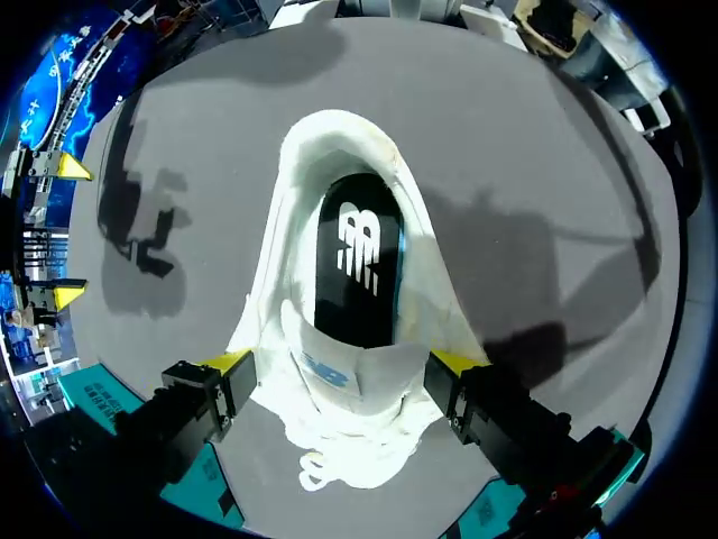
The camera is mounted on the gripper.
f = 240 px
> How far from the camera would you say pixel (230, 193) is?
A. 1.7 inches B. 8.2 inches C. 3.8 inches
B
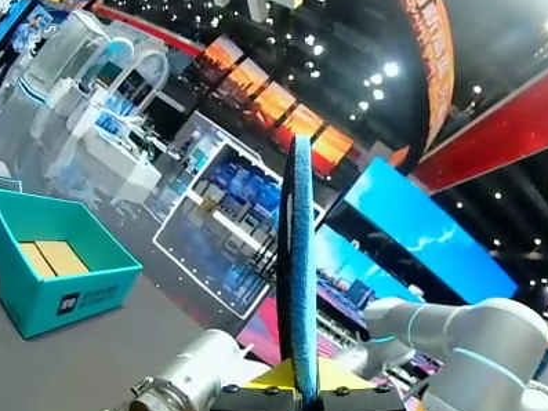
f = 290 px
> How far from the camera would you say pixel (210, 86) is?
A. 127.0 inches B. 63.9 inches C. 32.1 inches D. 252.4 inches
D
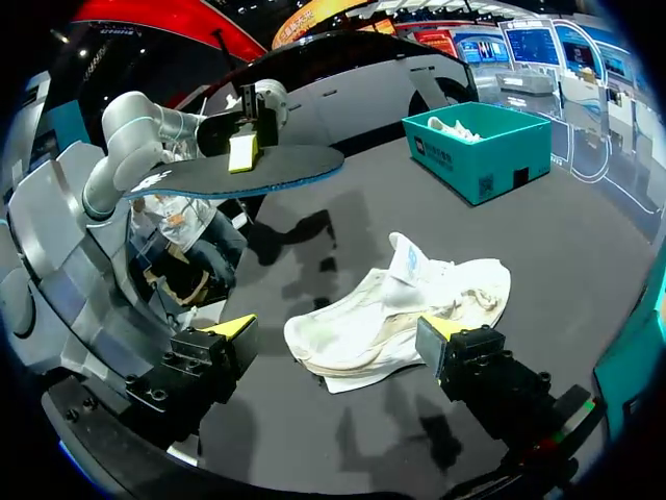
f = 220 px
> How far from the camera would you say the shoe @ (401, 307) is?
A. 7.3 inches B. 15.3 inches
A
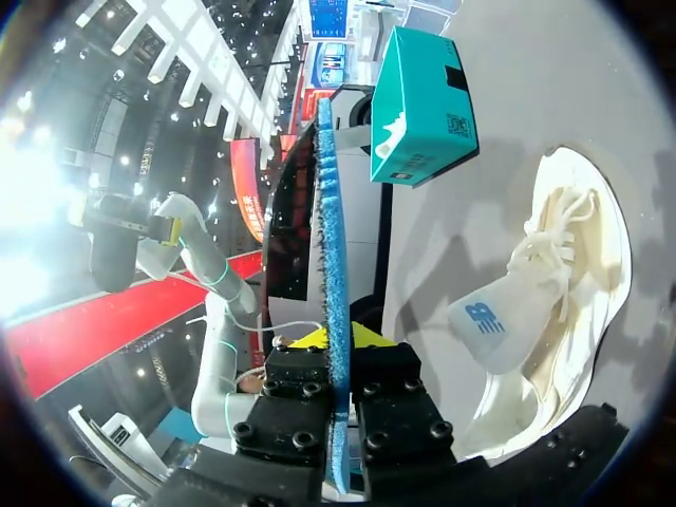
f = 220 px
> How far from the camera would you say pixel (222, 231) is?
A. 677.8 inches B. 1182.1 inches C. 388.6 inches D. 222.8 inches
D
